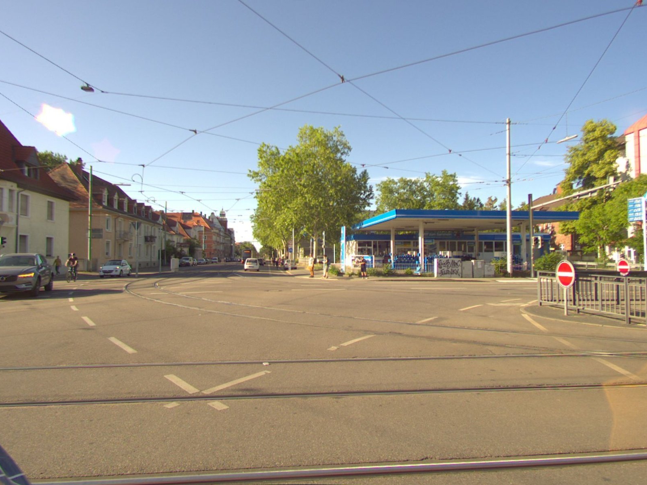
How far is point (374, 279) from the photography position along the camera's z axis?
1203 inches

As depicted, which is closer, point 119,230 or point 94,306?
point 94,306

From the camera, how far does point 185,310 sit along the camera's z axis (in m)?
11.9

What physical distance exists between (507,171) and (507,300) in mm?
20459

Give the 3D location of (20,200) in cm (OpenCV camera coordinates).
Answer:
(-2477, -334, 3178)

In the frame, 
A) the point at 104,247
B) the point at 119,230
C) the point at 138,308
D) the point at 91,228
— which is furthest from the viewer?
the point at 119,230

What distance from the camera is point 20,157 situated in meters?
33.9

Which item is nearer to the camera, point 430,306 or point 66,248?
point 430,306

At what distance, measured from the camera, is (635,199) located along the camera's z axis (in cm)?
4092

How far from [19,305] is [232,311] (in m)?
7.75

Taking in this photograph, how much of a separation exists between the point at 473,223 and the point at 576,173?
31126mm

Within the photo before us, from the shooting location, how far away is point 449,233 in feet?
163

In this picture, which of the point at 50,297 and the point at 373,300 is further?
the point at 50,297

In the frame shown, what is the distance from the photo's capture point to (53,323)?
8845 millimetres

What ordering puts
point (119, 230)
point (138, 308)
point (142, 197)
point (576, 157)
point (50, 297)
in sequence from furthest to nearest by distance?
point (576, 157) > point (119, 230) > point (142, 197) > point (50, 297) > point (138, 308)

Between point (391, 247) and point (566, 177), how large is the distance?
34304 mm

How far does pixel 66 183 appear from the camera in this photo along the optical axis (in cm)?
4909

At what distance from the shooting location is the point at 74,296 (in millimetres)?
17151

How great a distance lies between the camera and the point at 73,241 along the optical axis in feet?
154

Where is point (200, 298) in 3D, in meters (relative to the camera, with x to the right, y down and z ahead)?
(-4.86, 2.14, 15.72)

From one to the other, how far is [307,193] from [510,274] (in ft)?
76.0

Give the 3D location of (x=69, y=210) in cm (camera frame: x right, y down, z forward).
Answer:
(-2590, -320, 3983)

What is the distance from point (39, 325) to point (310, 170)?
42142mm
